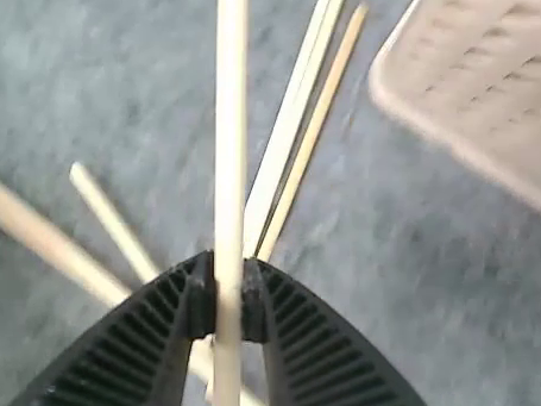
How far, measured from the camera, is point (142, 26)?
268 millimetres

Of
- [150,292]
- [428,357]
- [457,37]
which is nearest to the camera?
[150,292]

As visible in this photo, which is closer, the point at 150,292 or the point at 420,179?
the point at 150,292

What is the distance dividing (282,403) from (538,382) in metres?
0.204

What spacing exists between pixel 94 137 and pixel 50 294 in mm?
77

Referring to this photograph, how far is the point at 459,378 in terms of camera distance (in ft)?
0.817

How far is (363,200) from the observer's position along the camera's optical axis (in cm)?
25.8

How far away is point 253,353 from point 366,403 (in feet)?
0.560

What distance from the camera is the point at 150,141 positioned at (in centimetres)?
26.1

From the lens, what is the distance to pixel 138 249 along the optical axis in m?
0.255

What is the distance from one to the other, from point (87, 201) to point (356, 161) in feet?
0.430

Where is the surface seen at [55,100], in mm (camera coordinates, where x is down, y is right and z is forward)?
(-51, -106, 263)

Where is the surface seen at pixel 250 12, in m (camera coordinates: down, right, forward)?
(-0.096, -0.010, 0.268)

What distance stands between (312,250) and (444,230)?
0.208 ft

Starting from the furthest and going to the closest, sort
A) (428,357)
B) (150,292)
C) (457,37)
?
(428,357) → (457,37) → (150,292)

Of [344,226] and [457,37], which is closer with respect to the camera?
[457,37]

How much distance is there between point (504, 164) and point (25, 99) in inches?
9.08

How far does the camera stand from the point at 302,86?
26.1cm

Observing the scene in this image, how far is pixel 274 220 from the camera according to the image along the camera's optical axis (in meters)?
0.254

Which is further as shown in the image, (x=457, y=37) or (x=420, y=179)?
(x=420, y=179)

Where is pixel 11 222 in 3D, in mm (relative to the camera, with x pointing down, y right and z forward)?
(9, -121, 252)

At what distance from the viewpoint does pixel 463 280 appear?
254 millimetres

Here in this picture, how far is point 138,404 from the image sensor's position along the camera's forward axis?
0.286 feet
